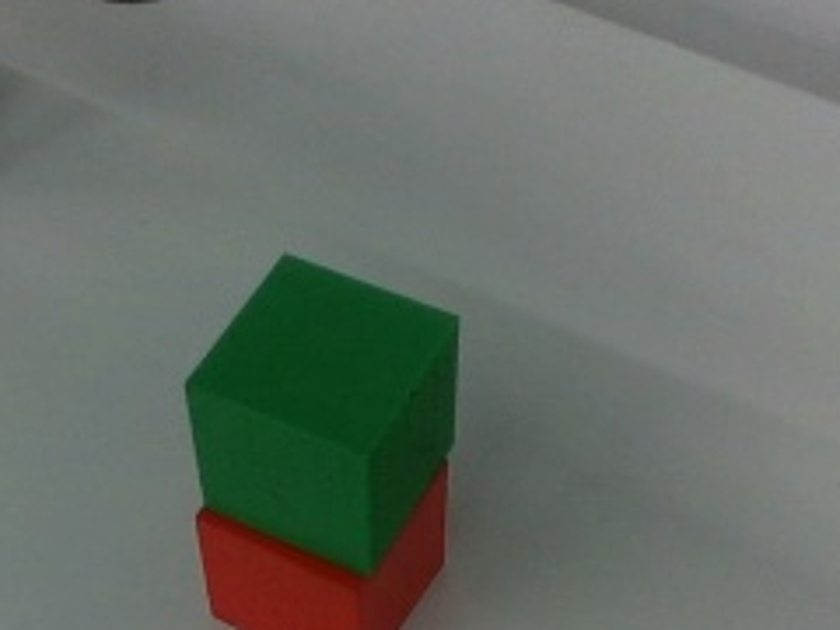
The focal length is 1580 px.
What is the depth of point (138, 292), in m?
0.534
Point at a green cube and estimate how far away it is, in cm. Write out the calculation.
Pixel: (320, 386)
Opposite edges: (270, 532), (371, 290)
Size in pixels = sqrt((371 - 270)^2 + (532 - 290)^2) = 262 px
Actual size ≈ 6.7 cm
Depth = focal length * actual size / size in pixels = 1580 * 6.7 / 262 = 40.4 cm
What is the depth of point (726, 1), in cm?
65.1
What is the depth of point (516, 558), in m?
0.465
